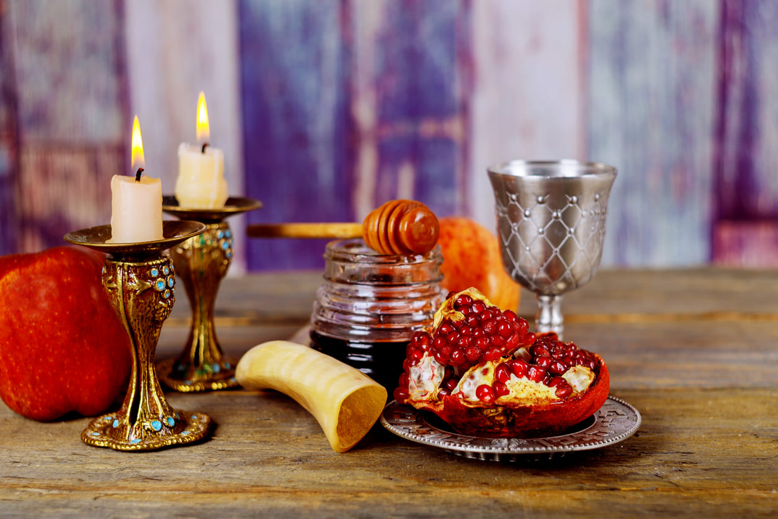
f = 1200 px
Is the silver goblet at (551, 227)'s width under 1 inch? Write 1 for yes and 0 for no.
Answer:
0
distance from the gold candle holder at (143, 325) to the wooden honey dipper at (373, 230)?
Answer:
about 5.3 inches
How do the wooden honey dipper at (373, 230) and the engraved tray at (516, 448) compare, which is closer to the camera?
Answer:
the engraved tray
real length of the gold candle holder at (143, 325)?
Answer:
about 4.1 inches
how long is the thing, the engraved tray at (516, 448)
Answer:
about 4.8 inches
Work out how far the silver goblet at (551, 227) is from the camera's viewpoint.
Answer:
about 26.5 inches
